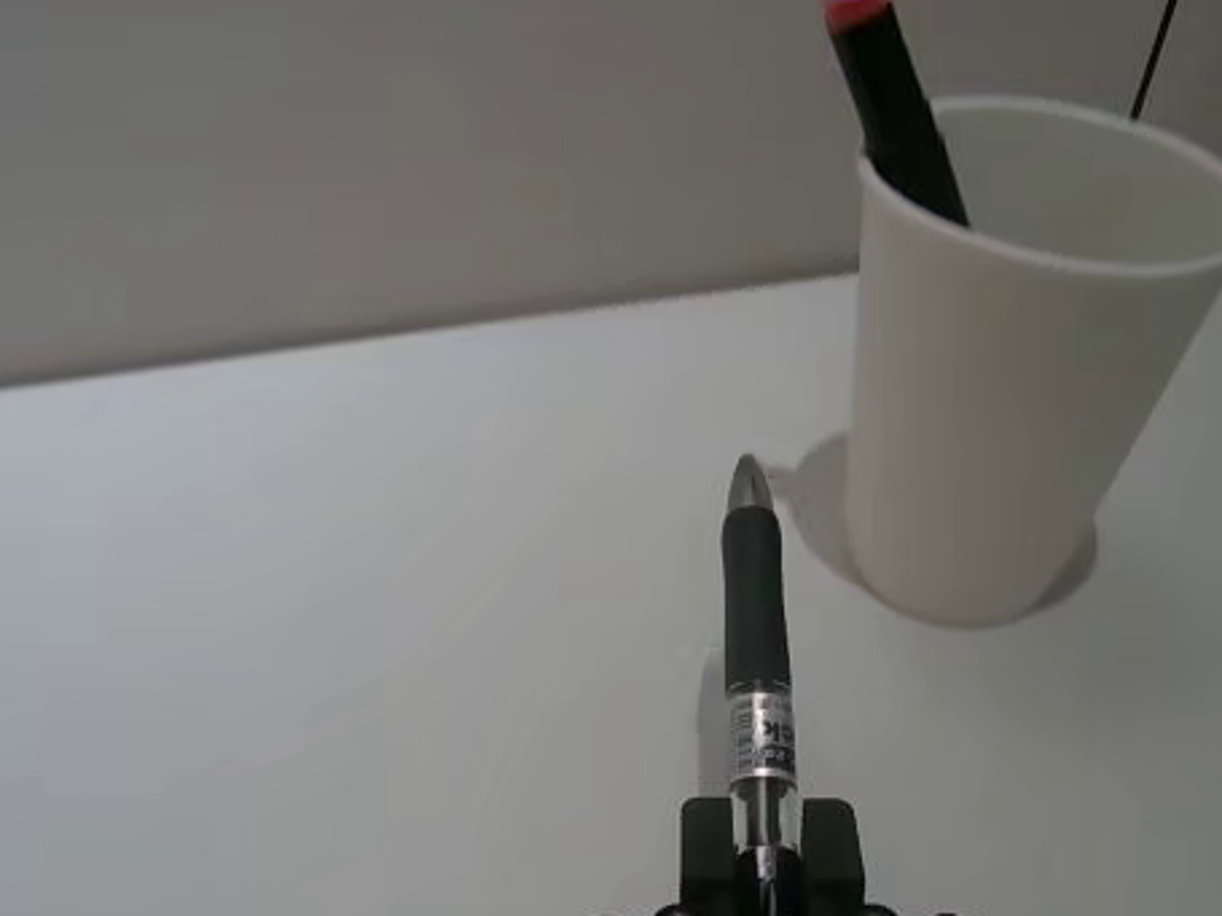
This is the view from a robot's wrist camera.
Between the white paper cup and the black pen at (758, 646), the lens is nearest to the black pen.
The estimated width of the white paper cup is 7.3 centimetres.
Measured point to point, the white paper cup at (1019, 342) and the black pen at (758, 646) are 8.8 centimetres apart.
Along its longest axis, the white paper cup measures 12.8 centimetres.
